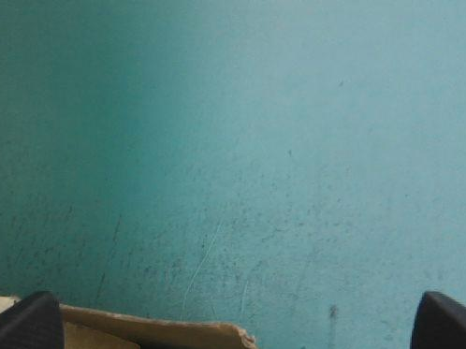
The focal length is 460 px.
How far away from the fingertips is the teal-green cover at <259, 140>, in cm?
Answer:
32.4
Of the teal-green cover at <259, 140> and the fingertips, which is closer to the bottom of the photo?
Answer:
the fingertips
